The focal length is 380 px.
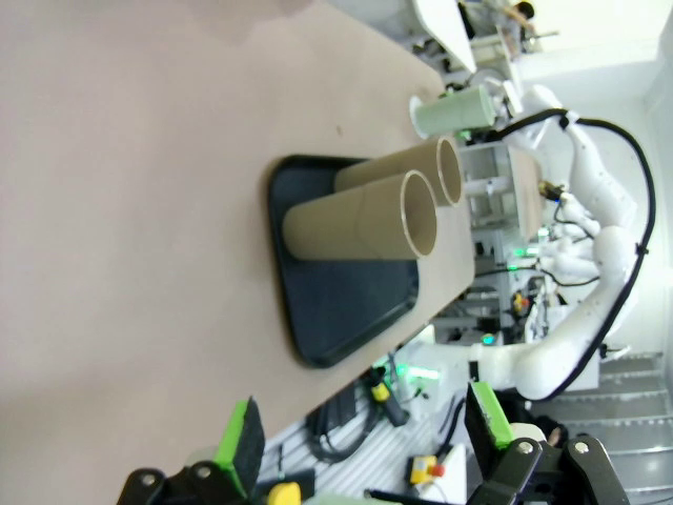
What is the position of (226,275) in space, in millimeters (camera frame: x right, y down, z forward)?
(-110, 18, 369)

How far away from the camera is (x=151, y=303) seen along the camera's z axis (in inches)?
11.82

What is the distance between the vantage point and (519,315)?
213.1cm

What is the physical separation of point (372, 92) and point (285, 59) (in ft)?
0.738

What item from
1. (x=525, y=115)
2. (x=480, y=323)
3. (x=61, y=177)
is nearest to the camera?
(x=61, y=177)

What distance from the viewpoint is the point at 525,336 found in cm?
212.4

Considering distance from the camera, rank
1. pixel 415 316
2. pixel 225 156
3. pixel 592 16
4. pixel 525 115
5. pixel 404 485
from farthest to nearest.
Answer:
pixel 592 16 → pixel 404 485 → pixel 525 115 → pixel 415 316 → pixel 225 156

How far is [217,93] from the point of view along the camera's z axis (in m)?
0.368

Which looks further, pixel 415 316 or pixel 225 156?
pixel 415 316

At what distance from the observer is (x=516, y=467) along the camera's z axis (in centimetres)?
7.9

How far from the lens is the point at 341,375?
19.73 inches

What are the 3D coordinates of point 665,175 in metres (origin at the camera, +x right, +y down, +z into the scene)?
(4.190, -1.051, 3.520)

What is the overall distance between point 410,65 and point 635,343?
17.313ft

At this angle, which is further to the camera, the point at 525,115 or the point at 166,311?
the point at 525,115

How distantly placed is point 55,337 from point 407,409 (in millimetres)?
824

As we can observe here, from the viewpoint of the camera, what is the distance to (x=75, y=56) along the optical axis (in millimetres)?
239

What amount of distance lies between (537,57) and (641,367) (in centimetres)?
420.4

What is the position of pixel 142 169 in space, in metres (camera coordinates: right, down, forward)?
(-0.170, -0.076, 0.299)

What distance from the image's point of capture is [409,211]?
42.0 cm

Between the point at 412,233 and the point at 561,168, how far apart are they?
16.255 feet

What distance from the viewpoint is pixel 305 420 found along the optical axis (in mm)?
649

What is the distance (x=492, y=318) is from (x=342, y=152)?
2.171 meters

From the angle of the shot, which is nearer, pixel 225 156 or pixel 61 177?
pixel 61 177
